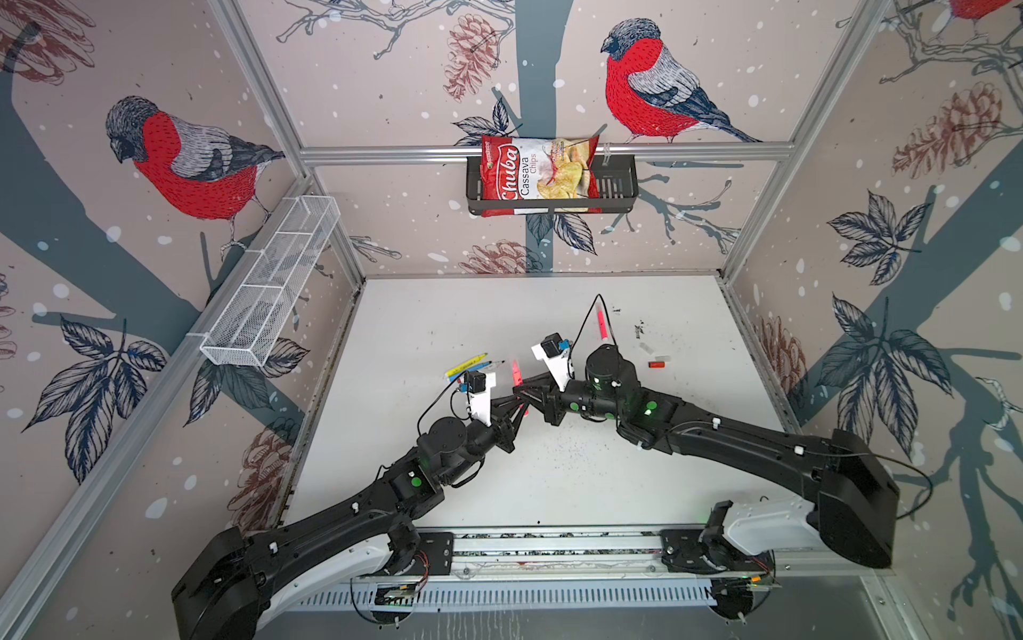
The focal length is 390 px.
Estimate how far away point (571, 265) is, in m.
1.254
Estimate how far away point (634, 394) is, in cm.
59.9
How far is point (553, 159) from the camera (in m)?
0.875
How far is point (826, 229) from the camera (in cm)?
84.5
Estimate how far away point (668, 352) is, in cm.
105.2
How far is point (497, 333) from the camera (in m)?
1.090
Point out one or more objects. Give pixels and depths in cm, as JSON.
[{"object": "red cassava chips bag", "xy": [511, 167], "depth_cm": 89.1}, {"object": "yellow highlighter pen", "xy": [474, 360], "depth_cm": 102.4}]
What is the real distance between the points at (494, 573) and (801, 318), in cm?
89.4
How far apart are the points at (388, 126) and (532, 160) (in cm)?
35.7
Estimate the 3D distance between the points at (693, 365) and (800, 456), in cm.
58.0
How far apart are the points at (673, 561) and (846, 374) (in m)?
0.522
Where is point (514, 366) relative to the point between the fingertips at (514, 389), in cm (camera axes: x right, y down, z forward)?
0.1, -4.6, -2.5
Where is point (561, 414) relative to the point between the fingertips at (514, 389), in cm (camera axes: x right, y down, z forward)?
8.2, 3.3, -5.6
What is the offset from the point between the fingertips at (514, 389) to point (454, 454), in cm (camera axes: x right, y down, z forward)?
-8.4, 6.0, -16.6
